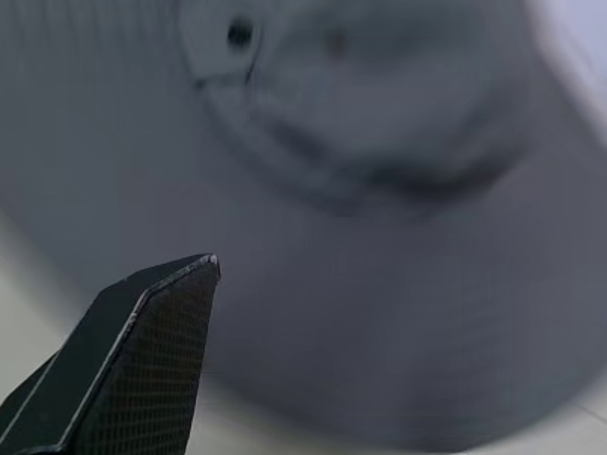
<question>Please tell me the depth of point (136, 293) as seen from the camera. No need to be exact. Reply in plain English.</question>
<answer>It's 8 centimetres away.</answer>
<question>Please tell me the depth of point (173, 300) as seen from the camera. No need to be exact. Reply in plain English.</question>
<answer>It's 8 centimetres away.</answer>
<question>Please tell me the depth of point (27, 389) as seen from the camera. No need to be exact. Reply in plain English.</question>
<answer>It's 7 centimetres away.</answer>
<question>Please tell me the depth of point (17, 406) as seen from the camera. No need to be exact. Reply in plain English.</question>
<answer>It's 6 centimetres away.</answer>
